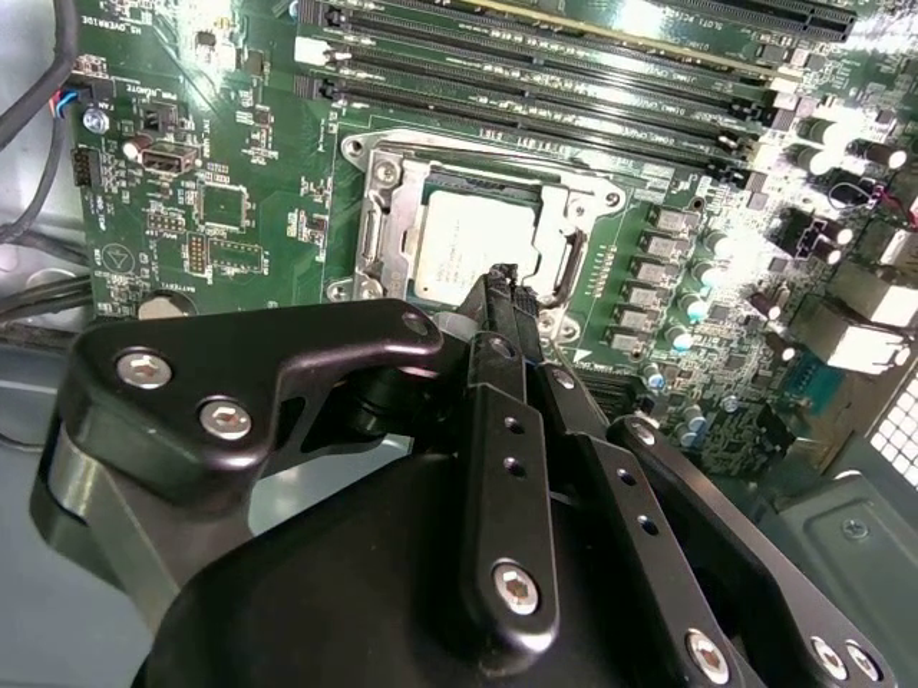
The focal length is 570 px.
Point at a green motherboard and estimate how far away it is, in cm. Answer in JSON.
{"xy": [719, 142], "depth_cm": 19.2}
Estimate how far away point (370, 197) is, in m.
0.20
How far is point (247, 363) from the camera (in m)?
0.08
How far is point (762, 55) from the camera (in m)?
0.18
